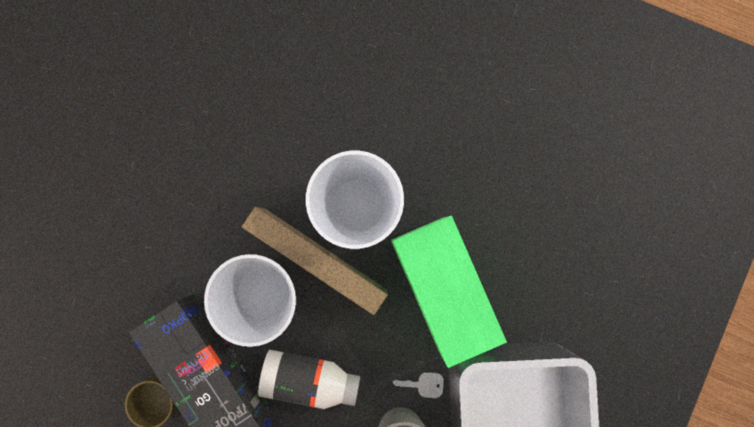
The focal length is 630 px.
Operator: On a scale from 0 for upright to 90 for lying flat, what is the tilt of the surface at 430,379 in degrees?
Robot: 90°.
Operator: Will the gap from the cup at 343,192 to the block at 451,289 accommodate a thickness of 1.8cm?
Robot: No.
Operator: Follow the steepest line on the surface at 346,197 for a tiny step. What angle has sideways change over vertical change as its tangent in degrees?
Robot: 90°.
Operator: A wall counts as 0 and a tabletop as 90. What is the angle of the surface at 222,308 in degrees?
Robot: 10°.
